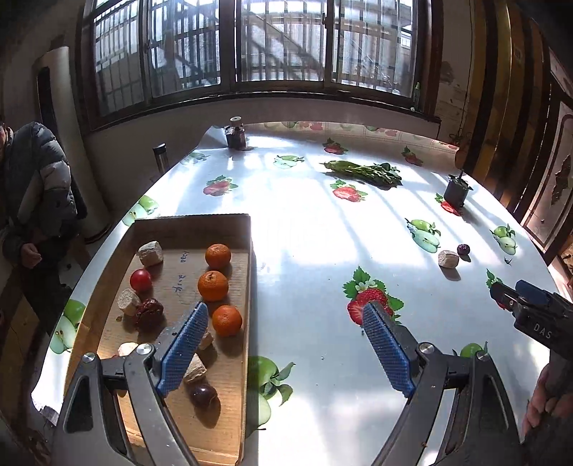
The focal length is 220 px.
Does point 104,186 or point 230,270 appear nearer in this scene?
point 230,270

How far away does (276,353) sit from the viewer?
0.20 m

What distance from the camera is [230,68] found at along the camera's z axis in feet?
3.41

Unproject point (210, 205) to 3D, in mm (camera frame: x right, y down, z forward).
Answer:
(-140, -67, 389)

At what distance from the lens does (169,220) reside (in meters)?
0.30

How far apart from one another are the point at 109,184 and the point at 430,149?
2.22 meters

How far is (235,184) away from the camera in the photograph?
445 millimetres

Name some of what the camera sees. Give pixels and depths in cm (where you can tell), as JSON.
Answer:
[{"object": "oranges", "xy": [213, 286], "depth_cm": 22.6}, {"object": "cardboard tray", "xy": [247, 258]}]

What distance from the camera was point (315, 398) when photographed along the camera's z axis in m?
0.17

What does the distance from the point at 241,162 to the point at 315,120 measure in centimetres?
83.5

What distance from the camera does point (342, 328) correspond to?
0.725ft

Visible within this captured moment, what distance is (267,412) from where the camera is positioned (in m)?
0.15

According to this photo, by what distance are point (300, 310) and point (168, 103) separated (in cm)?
161.7

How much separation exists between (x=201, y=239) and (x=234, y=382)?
21.1cm

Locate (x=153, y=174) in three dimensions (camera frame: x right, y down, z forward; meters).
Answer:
(-1.002, -0.512, 1.398)

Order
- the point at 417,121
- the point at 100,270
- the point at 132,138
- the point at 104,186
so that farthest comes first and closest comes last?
1. the point at 104,186
2. the point at 132,138
3. the point at 417,121
4. the point at 100,270

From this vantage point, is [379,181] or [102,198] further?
[102,198]

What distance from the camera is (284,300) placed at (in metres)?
0.25
